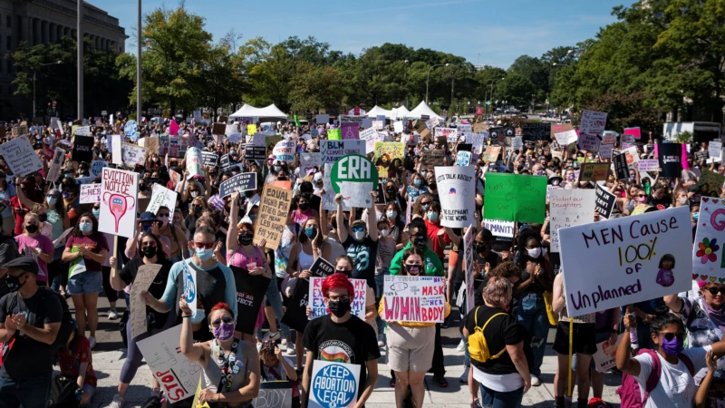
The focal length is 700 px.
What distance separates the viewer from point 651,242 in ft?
17.7

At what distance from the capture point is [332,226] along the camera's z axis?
9.20 m

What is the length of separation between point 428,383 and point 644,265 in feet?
9.13

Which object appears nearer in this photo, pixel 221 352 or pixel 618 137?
pixel 221 352

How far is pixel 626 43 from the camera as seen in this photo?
157 ft

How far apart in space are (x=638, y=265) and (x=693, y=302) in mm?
1084

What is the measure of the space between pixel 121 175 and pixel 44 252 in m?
1.35

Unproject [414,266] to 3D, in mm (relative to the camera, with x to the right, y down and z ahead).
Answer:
(475, 566, 6371)

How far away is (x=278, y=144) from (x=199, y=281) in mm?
12148

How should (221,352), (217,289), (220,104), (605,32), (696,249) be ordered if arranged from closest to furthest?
(221,352) → (217,289) → (696,249) → (220,104) → (605,32)

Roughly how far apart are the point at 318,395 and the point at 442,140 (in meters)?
18.4

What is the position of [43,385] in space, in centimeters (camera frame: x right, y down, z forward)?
(-246, 140, 538)

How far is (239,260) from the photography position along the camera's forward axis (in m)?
7.25

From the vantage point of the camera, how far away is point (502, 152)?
20.3 m

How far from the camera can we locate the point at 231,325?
4.68 meters

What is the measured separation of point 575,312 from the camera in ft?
16.6

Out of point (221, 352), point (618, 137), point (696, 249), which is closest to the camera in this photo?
point (221, 352)

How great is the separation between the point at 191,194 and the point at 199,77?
3620 cm

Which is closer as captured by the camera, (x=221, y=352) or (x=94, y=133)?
(x=221, y=352)

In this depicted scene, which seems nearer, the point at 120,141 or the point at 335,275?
the point at 335,275

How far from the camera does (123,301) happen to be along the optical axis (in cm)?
1023

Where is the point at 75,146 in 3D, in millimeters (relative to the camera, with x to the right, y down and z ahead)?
(-6054, -1215, 14750)

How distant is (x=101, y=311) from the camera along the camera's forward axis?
31.8 feet
